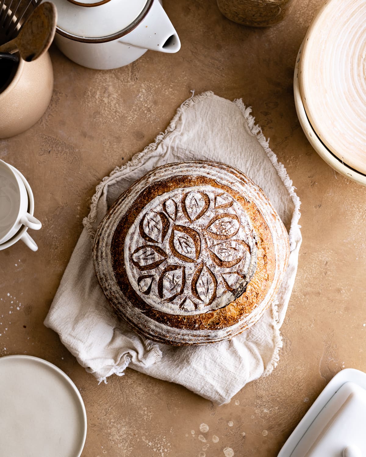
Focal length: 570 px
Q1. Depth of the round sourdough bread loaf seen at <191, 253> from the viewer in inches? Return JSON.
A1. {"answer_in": 25.0}

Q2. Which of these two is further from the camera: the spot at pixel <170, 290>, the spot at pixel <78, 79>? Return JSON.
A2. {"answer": "spot at pixel <78, 79>"}

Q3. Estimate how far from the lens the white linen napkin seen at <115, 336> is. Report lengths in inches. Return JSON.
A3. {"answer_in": 28.5}

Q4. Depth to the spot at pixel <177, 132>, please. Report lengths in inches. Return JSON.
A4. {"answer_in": 29.4}

